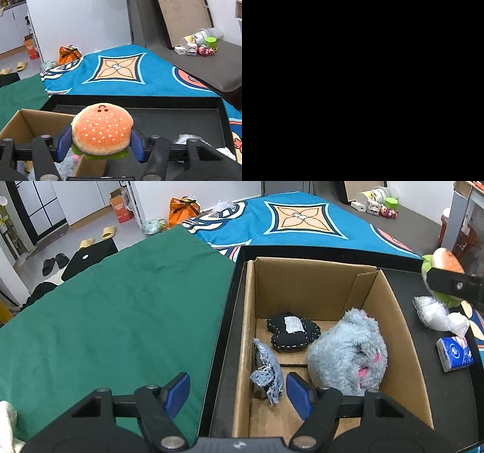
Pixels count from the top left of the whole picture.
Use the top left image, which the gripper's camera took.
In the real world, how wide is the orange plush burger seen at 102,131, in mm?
43 millimetres
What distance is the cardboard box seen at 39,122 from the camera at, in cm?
29.0 centimetres
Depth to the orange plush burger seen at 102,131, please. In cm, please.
11.8 centimetres
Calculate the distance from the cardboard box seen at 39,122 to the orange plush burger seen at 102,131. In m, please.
0.205 metres
